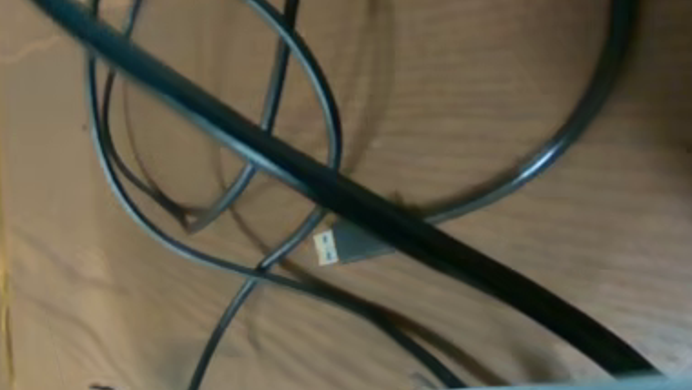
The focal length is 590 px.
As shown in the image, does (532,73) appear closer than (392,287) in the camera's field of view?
Yes

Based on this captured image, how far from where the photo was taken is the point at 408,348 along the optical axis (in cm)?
19.1

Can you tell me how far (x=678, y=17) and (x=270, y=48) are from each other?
0.148m

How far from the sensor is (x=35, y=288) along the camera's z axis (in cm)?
58.2

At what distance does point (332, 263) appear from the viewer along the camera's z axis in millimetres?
219

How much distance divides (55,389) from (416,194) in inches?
20.55

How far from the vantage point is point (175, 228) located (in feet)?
1.045

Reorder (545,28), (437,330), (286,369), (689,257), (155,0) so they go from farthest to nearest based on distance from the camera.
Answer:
1. (155,0)
2. (286,369)
3. (437,330)
4. (545,28)
5. (689,257)

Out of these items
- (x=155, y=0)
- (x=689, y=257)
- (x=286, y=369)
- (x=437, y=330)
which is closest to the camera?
(x=689, y=257)

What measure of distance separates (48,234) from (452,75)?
473mm

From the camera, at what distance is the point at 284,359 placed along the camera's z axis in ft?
0.805

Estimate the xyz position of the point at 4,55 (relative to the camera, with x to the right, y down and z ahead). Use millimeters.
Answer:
(-370, -152, 612)

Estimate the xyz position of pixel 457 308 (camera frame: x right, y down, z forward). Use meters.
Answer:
(0.032, 0.034, 0.177)

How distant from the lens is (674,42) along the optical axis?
13.4 cm

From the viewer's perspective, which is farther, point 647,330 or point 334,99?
point 334,99

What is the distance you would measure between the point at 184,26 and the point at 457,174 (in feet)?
0.597

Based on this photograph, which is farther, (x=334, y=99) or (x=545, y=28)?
(x=334, y=99)

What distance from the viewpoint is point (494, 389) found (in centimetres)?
16.9

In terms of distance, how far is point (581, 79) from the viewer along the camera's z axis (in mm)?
149

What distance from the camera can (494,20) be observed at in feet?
0.542

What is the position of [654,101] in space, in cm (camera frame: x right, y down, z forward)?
(6.5, -2.0, 13.7)

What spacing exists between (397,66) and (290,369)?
0.424 ft
